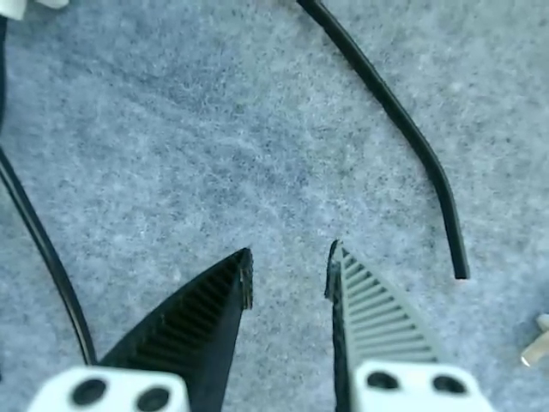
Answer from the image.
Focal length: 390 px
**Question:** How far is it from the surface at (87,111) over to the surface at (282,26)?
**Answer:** ~6.7 centimeters

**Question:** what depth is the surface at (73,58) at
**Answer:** It's about 12.0 centimeters away.

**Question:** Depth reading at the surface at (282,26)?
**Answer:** Approximately 12.1 centimeters.

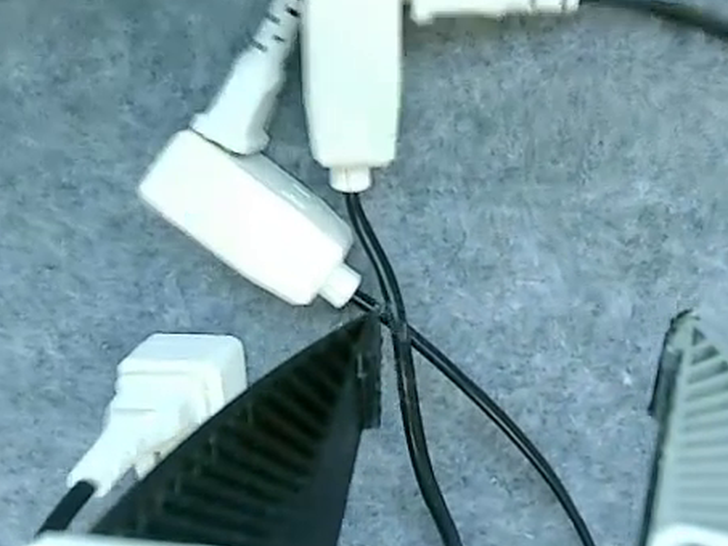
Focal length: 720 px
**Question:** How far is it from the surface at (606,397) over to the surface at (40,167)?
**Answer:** ~16.7 centimeters

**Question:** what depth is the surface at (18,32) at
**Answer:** It's about 19.2 centimeters away.

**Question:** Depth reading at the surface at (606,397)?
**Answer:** Approximately 19.9 centimeters.

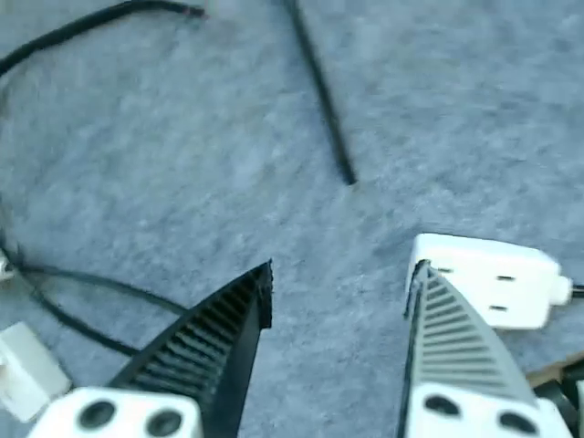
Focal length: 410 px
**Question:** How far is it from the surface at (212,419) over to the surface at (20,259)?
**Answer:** ~19.8 centimeters

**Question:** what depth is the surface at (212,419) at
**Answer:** It's about 7.9 centimeters away.

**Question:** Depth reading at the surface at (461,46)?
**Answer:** Approximately 14.9 centimeters.

